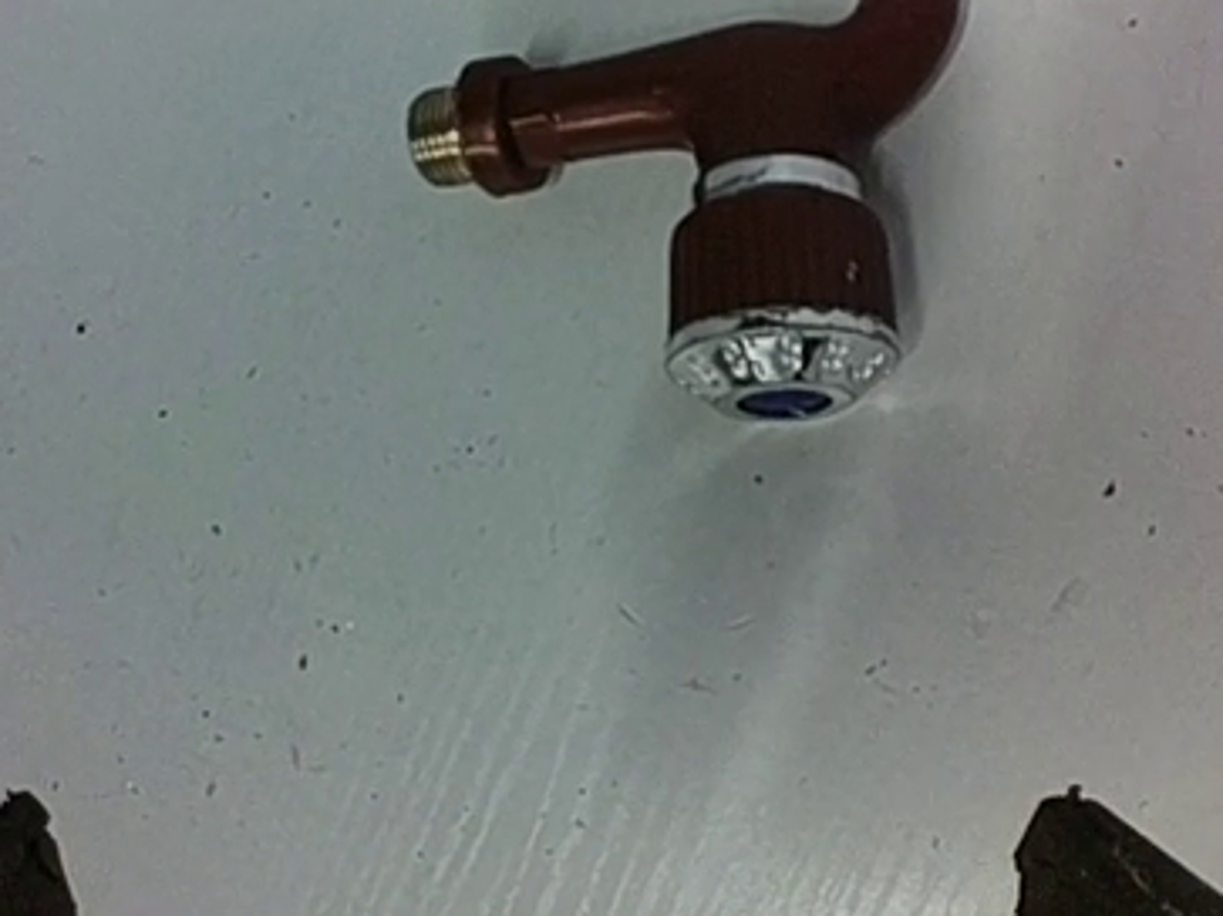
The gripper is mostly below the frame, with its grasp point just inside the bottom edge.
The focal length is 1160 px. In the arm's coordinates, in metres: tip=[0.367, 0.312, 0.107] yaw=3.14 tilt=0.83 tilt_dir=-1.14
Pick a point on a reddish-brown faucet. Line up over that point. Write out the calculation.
Reddish-brown faucet: pixel (746, 122)
Going straight down, the gripper lands at: (810, 753)
Gap right in the picture ≈ 0.001 m
Gap up in the picture ≈ 0.105 m
Picture right, in the arm's axes = (cos(yaw), sin(yaw)) = (cos(3.14), sin(3.14)) = (-1.000, 0.002)
Picture up, in the arm's axes = (-sin(yaw), cos(yaw)) = (-0.002, -1.000)
Move = gap right × picture right + gap up × picture up = 0.001 × (-1.000, 0.002) + 0.105 × (-0.002, -1.000) = (-0.001, -0.105) m
Goal = tip + move = (0.367, 0.312) + (-0.001, -0.105) = (0.366, 0.207) m
Length of the move = √((-0.001)² + (-0.105)²) = 0.105 m
Lined up already (within 0.02 m)? 0.105 ≥ 0.02, so no
